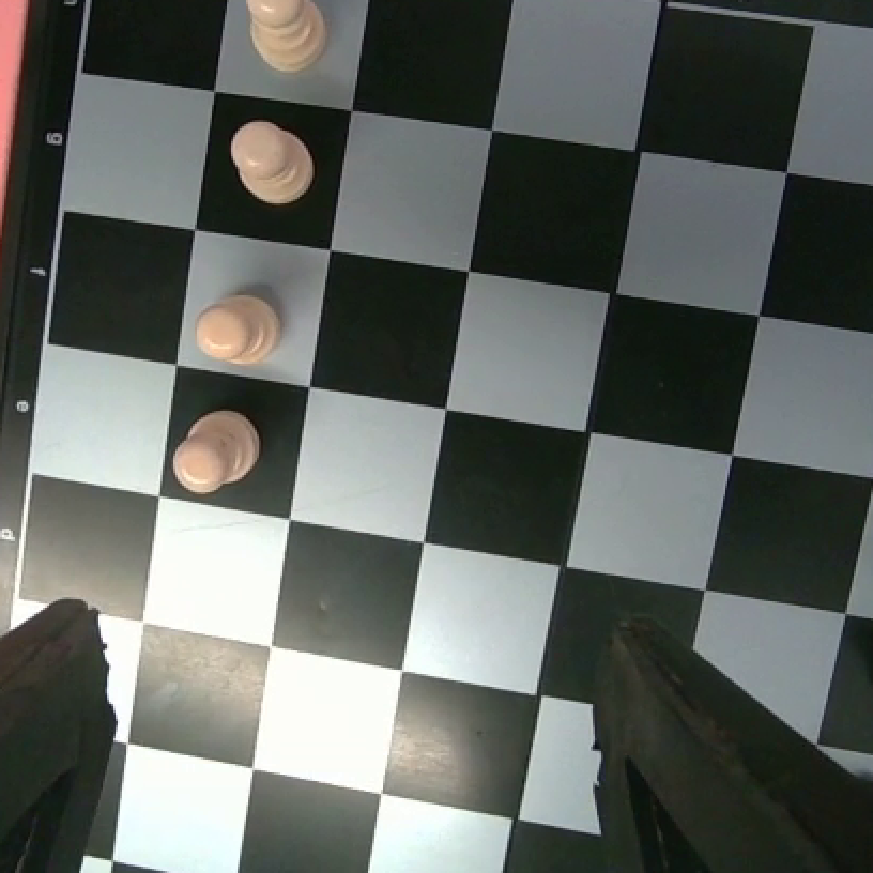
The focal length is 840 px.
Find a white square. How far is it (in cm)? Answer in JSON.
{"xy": [480, 619], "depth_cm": 19.5}
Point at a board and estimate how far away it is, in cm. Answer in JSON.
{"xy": [640, 223], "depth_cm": 18.5}
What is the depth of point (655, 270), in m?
0.185
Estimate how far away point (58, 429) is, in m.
0.199
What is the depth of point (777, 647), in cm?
19.0
